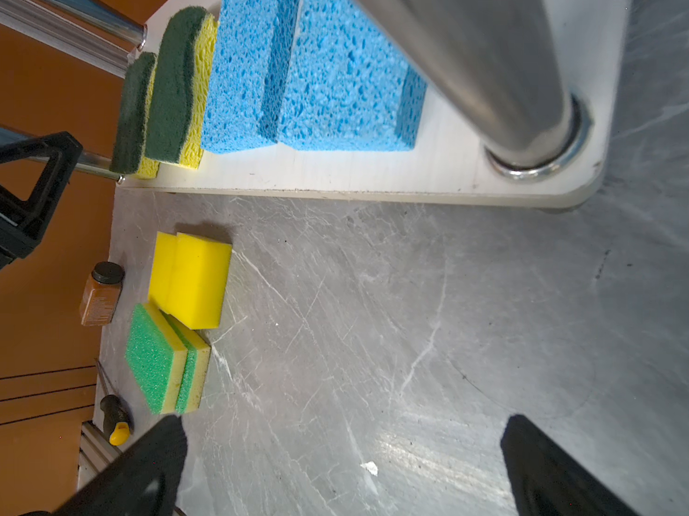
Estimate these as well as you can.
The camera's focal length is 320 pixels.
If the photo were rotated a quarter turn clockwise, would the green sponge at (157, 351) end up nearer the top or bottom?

top

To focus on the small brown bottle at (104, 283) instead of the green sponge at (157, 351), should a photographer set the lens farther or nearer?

farther

